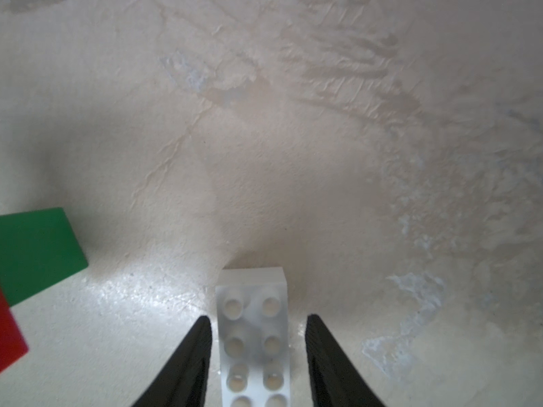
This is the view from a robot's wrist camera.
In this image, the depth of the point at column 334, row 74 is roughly 0.114 m.
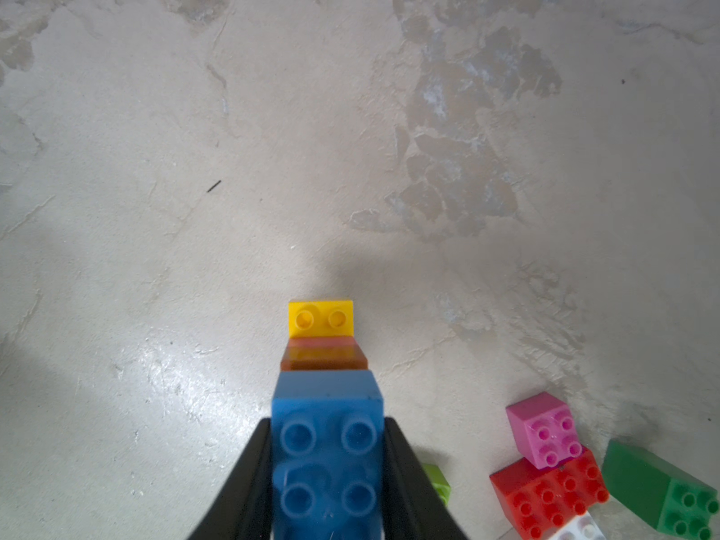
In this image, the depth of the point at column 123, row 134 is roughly 0.182 m.
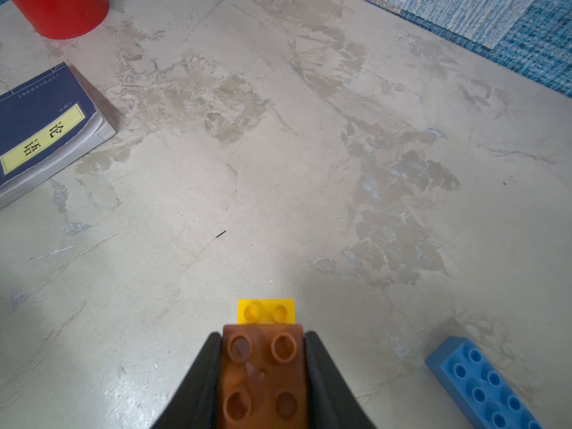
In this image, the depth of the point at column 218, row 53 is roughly 0.315 m.
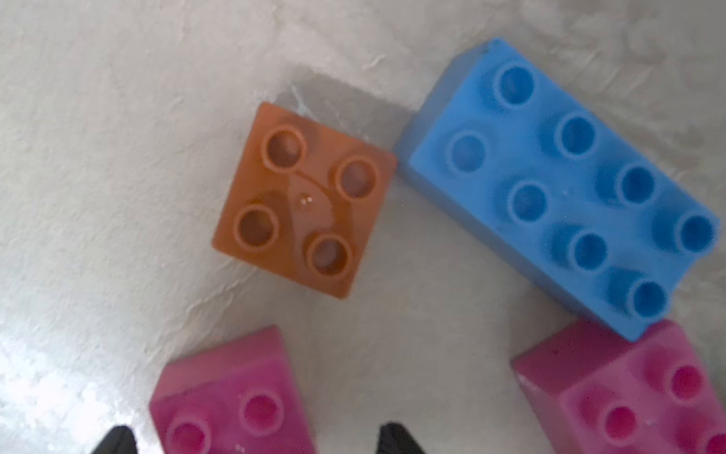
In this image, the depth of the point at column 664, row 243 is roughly 0.118 m.
